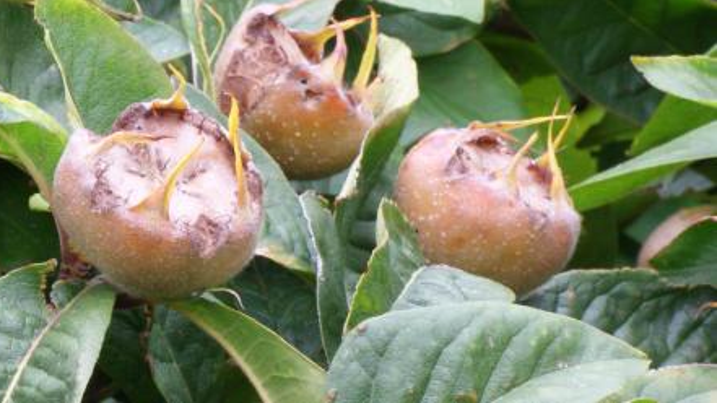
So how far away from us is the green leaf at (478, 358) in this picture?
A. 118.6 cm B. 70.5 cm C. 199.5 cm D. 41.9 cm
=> D.
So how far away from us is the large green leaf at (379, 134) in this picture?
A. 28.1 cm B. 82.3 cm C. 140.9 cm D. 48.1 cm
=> D.
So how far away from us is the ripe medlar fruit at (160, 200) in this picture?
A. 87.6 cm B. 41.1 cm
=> B.
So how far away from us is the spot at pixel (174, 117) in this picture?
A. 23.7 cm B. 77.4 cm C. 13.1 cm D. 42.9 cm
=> D.
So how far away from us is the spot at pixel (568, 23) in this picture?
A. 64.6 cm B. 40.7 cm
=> A.
